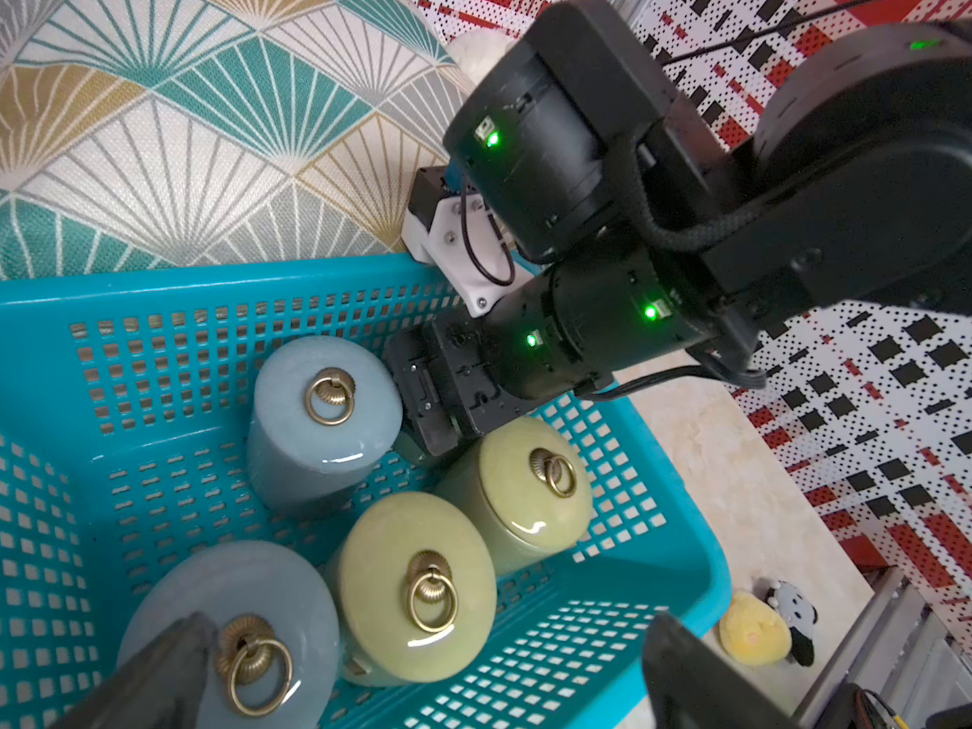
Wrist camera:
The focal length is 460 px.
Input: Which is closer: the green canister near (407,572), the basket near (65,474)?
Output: The green canister is in front.
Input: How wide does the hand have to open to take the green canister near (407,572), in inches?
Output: Close to 3.1 inches.
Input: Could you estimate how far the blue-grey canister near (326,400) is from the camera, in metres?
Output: 0.235 metres or so.
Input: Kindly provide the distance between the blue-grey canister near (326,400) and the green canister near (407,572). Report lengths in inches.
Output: I'd say 3.5 inches.
